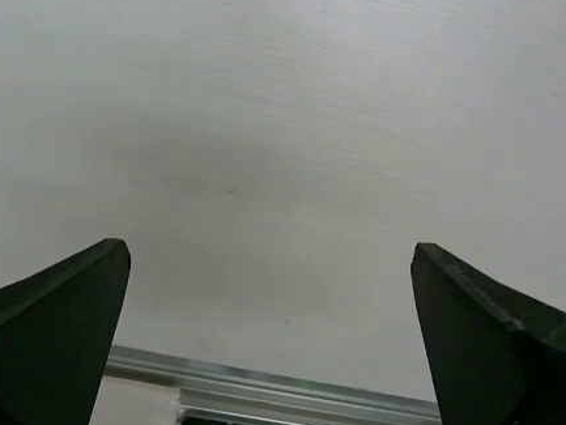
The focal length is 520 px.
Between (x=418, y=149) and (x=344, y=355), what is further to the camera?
(x=344, y=355)

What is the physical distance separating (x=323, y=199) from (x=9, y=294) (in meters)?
0.246

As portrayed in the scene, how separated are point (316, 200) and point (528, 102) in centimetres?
14.4

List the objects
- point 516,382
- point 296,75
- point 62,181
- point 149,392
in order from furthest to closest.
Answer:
1. point 149,392
2. point 62,181
3. point 296,75
4. point 516,382

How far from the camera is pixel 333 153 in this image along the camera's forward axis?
0.320 m

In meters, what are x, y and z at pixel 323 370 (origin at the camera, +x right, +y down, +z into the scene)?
(0.030, 0.118, 0.386)

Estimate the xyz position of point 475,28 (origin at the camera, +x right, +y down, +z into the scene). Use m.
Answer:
(0.112, -0.107, 0.292)

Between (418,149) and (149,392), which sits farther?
(149,392)

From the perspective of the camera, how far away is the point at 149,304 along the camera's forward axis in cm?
36.1

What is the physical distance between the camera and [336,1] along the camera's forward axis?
0.285m

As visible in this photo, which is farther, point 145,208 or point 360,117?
point 145,208

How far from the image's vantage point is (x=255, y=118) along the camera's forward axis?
12.21 inches

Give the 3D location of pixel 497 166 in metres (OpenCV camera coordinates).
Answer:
(0.137, -0.029, 0.326)

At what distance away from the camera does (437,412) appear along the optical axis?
1.335 ft

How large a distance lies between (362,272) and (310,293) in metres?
0.039

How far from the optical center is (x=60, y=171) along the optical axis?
0.323 metres

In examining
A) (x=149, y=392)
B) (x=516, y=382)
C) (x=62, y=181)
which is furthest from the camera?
(x=149, y=392)

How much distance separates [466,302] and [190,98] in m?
0.238

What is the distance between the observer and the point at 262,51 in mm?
295

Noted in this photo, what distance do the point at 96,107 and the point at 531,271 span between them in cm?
30.8

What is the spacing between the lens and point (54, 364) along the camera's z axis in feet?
0.351

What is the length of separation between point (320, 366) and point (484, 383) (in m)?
0.300

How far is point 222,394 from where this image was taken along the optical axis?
0.392 m
